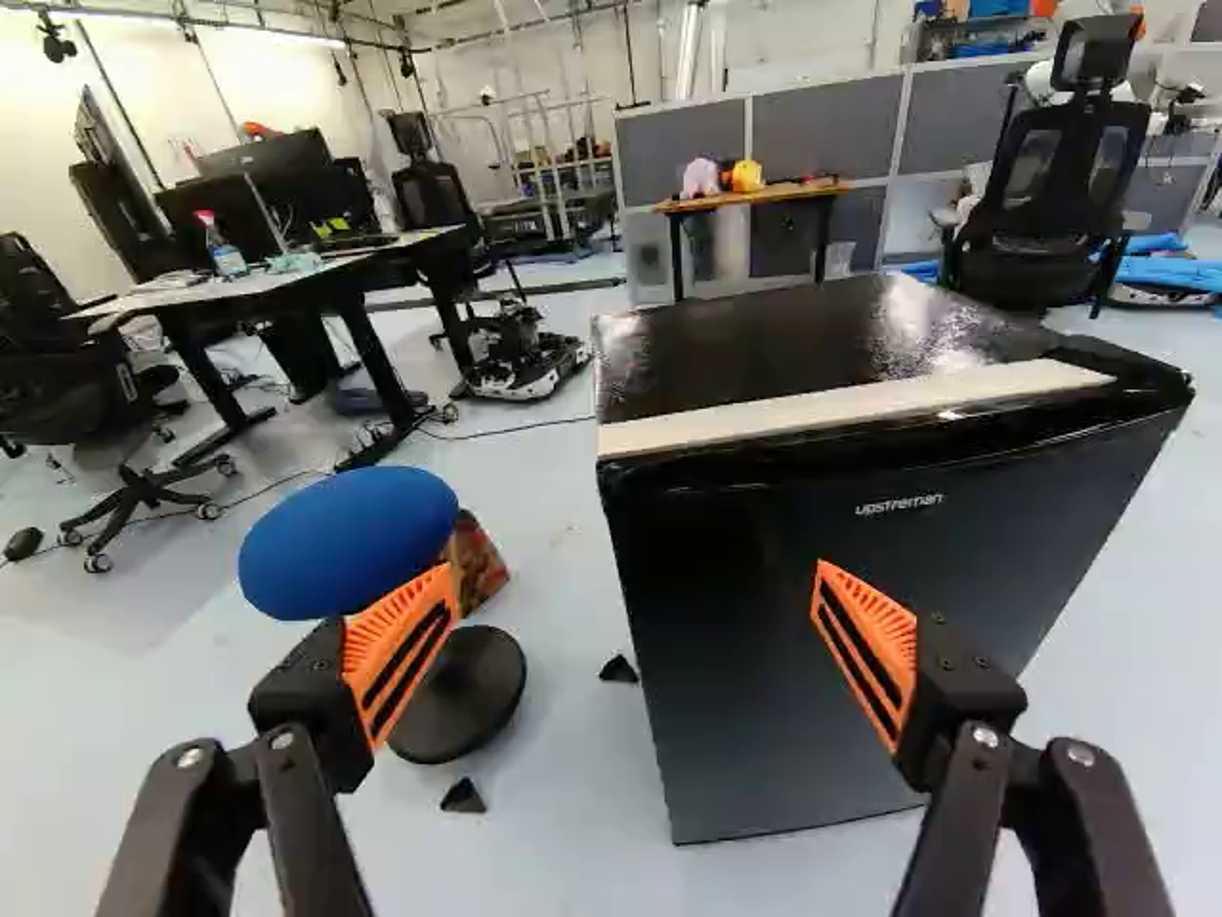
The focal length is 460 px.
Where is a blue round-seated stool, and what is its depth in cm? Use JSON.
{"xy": [350, 543], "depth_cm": 63.4}
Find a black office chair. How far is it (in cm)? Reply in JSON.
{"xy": [1041, 190], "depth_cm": 140.5}
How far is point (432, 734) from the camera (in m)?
0.90
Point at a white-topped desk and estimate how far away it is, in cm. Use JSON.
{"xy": [230, 289], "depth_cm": 142.6}
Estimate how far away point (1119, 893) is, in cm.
7.3
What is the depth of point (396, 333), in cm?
361.4
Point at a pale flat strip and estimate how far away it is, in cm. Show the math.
Pixel: (860, 405)
Edges: (598, 445), (1085, 370)
Size in the image = sqrt((1085 - 598)**2 + (445 - 370)**2) = 493 px
Real size ~ 40.3 cm
Depth = focal length * real size / size in the image = 460 * 40.3 / 493 = 37.6 cm
